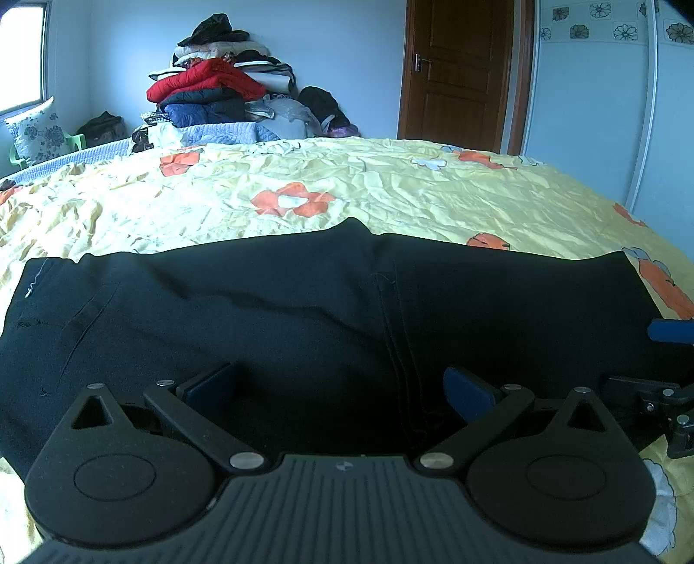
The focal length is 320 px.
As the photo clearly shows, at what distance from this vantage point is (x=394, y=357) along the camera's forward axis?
6.15 inches

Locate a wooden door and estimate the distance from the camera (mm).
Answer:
(459,73), 1945 mm

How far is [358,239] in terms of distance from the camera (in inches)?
9.35

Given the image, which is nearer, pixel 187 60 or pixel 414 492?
pixel 414 492

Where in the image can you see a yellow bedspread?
[390, 191]

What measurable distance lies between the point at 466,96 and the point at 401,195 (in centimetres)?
237.0

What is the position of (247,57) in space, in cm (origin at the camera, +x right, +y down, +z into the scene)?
(-59.9, -145.5, 155.5)

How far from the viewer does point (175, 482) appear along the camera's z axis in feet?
0.16

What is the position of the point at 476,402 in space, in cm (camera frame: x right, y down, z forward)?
(4.6, 3.8, 10.1)

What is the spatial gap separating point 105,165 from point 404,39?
2.28 metres

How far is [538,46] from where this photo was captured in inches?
37.65

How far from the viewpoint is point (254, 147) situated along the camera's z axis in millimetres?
584

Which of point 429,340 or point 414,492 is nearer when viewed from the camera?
point 414,492

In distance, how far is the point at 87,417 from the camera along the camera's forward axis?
0.07m

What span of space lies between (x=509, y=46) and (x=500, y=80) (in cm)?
32.4

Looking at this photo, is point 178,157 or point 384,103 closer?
point 178,157

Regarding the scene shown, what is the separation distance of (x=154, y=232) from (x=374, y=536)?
319mm

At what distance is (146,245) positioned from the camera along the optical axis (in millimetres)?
249

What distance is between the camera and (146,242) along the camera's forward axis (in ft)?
0.84
